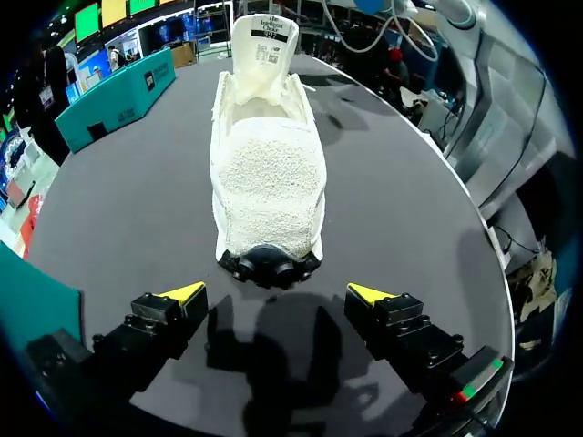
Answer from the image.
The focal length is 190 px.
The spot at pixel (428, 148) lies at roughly 298 mm from the camera.
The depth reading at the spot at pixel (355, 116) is 324 mm.
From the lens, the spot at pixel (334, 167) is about 233 mm away.
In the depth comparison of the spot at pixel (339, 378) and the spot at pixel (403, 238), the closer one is the spot at pixel (339, 378).
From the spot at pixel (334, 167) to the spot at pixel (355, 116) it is 182 mm.
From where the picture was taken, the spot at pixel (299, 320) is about 140 mm away.
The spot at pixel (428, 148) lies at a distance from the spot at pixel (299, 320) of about 396 mm.
